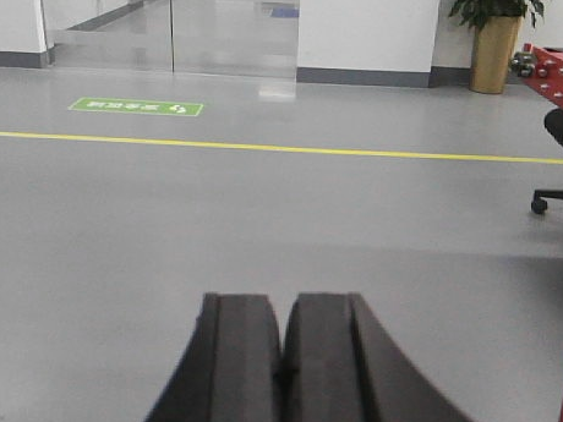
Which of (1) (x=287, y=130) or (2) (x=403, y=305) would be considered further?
(1) (x=287, y=130)

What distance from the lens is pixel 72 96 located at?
145.52 inches

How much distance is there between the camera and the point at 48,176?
100.76 inches

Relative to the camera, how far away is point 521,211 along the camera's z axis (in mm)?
2426

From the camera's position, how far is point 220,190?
2497mm

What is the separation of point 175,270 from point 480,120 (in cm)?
236.3

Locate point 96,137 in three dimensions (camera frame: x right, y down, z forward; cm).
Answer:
(-93.1, -37.1, 302.4)

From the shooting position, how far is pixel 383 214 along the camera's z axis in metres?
2.34

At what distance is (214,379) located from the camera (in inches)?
3.80

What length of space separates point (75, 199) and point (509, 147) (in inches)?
84.90

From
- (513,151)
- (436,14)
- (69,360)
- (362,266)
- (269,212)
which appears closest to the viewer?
(69,360)

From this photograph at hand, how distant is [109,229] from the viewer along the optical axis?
7.070 feet

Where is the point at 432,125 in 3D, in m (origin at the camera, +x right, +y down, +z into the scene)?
(0.871, -0.493, 3.434)

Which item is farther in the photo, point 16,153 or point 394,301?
point 16,153

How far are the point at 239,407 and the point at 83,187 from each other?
251.2 centimetres

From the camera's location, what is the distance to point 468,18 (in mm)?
3999

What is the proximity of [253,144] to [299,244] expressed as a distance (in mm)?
1037

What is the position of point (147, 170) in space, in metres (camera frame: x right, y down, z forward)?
(-0.590, -0.179, 2.656)

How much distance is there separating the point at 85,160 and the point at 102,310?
1.20 meters

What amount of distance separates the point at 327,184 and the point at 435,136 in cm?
96.1

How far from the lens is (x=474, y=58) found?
4.22m

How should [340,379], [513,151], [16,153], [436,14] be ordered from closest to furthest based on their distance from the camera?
1. [340,379]
2. [16,153]
3. [513,151]
4. [436,14]

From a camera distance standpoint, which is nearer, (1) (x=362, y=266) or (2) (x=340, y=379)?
(2) (x=340, y=379)
